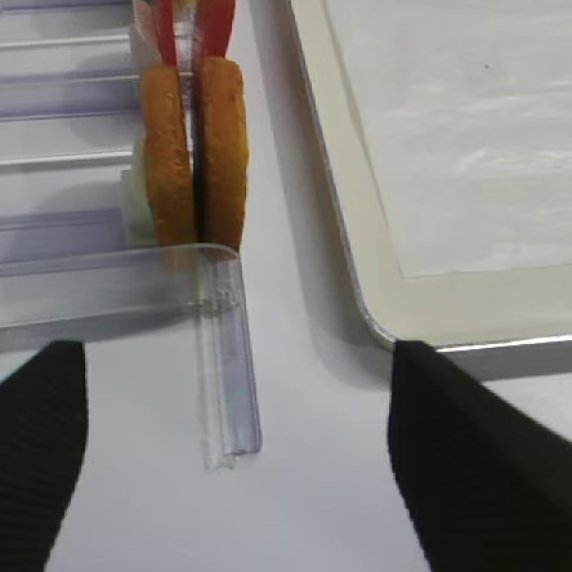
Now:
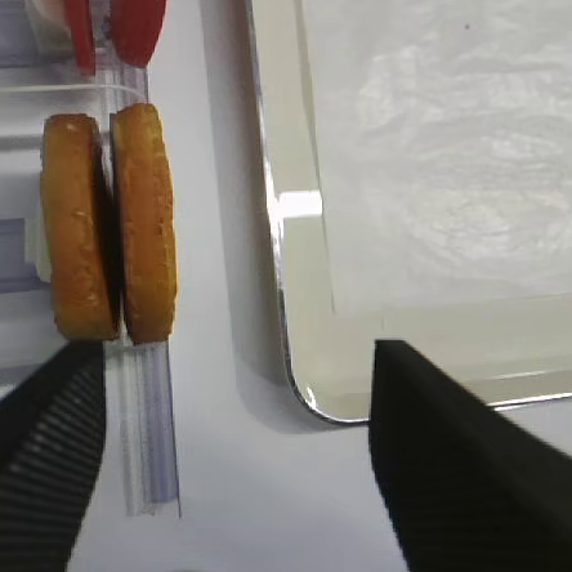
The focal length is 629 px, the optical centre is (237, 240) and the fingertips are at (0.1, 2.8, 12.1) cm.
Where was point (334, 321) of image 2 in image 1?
[403, 284]
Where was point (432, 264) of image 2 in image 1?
[489, 238]
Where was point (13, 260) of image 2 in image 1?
[108, 239]
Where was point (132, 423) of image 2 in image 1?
[209, 377]
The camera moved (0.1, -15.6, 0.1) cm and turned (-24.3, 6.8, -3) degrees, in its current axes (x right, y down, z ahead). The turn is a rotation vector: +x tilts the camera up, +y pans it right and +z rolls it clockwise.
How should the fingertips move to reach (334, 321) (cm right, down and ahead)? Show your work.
Match in image 1: (403, 284)
Lens distortion: small
With the camera's turn undone = (403, 284) rotated by (24.3, -6.8, 3) degrees = (336, 17)
Parallax in y = 17 - 321 = -304 px
Pixels from centre = 17 - 240 = -223 px
Depth = (focal length × move down - pixels from centre × move ahead) / parallax = (629 × (-15.6) - (-223) × 0.1) / (-304) = (-9812.4 - (-22.3)) / (-304) = -9790.1 / (-304) = 32.2 cm
Right of the camera = (x - centre x) × depth / focal length = (334 - 237) × 32.2 / 629 = 5.0 cm
Down from the camera = (y - centre y) × depth / focal length = (321 - 240) × 32.2 / 629 = 4.1 cm
From the fingertips = (right, down, depth) - fingertips = (5.0, 4.1, 32.2) - (0.1, 2.8, 12.1) = (4.9, 1.3, 20.1) cm
Between the fingers? no
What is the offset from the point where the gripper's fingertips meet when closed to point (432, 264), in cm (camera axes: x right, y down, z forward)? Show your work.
Match in image 1: (489, 238)
Lens distortion: small
With the camera's turn undone = (489, 238) rotated by (24.3, -6.8, 3) degrees = (431, -28)
Parallax in y = -28 - 264 = -292 px
Pixels from centre = -28 - 240 = -268 px
Depth = (focal length × move down - pixels from centre × move ahead) / parallax = (629 × (-15.6) - (-268) × 0.1) / (-292) = (-9812.4 - (-26.8)) / (-292) = -9785.6 / (-292) = 33.5 cm
Right of the camera = (x - centre x) × depth / focal length = (432 - 237) × 33.5 / 629 = 10.4 cm
Down from the camera = (y - centre y) × depth / focal length = (264 - 240) × 33.5 / 629 = 1.3 cm
From the fingertips = (right, down, depth) - fingertips = (10.4, 1.3, 33.5) - (0.1, 2.8, 12.1) = (10.3, -1.5, 21.4) cm
Between the fingers? no
